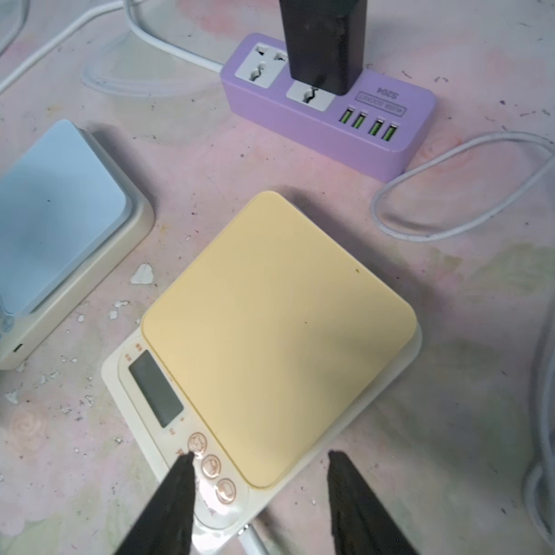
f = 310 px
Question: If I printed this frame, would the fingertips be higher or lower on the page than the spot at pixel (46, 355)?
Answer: In the frame, the fingertips appear lower than the spot at pixel (46, 355).

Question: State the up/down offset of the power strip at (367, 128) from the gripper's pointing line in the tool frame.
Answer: Offset is 8.4 cm up.

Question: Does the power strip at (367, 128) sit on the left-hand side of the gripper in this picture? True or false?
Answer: false

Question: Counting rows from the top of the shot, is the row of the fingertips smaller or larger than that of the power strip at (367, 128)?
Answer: The row number is larger for the fingertips.

